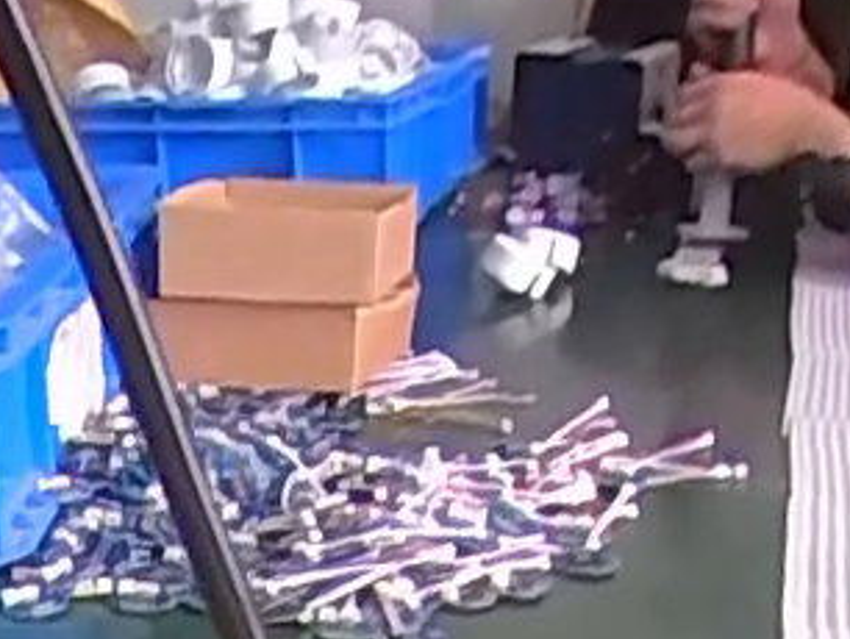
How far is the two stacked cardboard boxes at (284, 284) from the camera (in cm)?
106.9
